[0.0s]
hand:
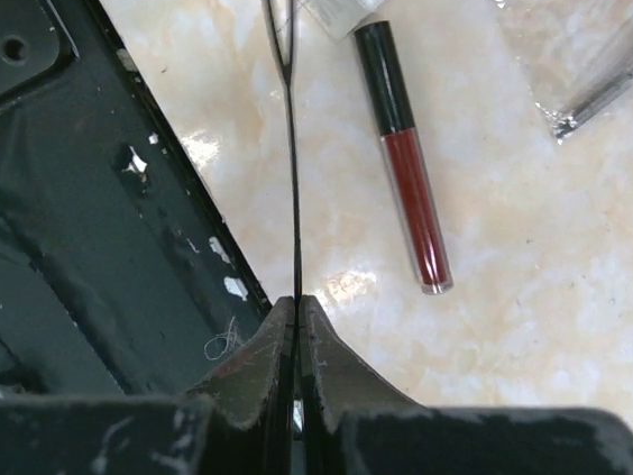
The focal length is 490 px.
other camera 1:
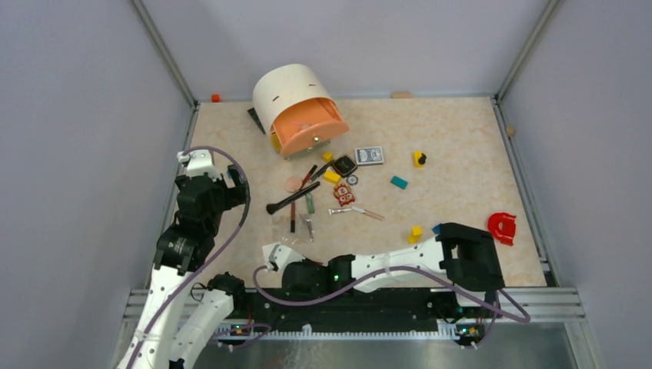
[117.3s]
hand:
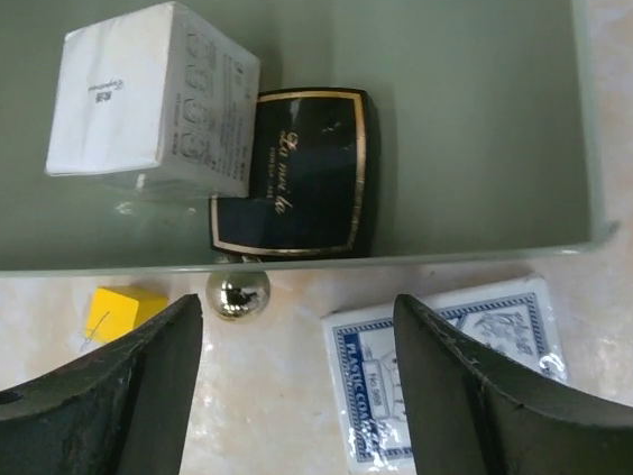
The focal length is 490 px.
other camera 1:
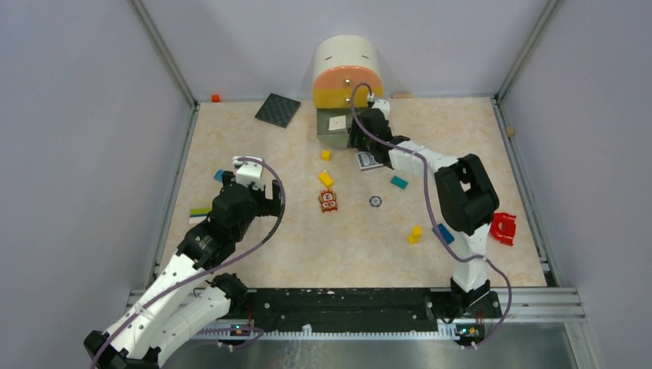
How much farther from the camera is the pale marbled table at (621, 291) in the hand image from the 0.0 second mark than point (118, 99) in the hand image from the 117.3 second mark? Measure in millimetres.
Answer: 60 mm.
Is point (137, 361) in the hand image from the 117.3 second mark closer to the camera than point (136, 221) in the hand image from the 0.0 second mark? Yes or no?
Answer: Yes.
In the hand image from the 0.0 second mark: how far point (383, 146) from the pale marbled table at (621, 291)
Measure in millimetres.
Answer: Roughly 132 mm.
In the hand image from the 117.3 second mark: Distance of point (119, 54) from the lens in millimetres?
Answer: Roughly 162 mm.
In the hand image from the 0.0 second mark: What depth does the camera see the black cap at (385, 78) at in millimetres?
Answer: Roughly 172 mm.
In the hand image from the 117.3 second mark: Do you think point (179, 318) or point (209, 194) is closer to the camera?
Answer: Point (179, 318).
